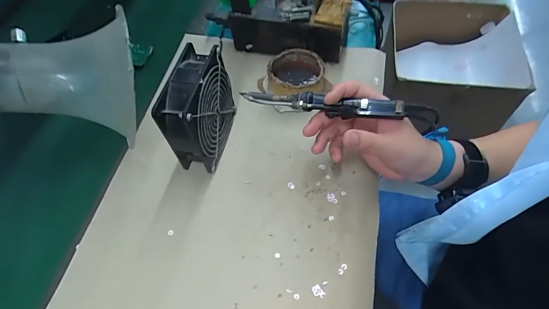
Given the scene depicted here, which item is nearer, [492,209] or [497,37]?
[492,209]

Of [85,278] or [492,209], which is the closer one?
[492,209]

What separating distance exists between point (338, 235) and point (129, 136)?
0.299 meters

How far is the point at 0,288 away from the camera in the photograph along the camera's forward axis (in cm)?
40.4

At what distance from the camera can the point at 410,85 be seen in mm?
990

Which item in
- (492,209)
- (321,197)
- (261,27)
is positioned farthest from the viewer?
(261,27)

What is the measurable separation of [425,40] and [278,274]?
3.902 feet

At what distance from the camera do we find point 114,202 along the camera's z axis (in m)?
0.424

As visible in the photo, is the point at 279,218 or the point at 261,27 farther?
the point at 261,27

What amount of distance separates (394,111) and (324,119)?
0.254 feet

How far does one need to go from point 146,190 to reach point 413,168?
0.347 meters

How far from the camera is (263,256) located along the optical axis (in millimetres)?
375

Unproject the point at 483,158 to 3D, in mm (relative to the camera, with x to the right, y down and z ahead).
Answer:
(261, 5, 407)

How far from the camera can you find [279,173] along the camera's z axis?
43.4 cm

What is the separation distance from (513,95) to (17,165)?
1.167 m

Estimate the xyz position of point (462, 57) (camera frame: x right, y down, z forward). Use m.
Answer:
(0.673, -0.345, 1.173)

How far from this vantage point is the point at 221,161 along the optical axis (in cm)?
44.4

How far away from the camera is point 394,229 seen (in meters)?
0.539

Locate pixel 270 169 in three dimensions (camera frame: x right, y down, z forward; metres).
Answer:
(-0.005, 0.021, 0.440)

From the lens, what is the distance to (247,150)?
464 millimetres

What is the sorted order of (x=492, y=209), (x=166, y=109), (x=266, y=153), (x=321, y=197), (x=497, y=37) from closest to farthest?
(x=492, y=209)
(x=166, y=109)
(x=321, y=197)
(x=266, y=153)
(x=497, y=37)

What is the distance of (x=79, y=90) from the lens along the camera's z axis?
38.5cm

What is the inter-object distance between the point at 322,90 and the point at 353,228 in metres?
0.216
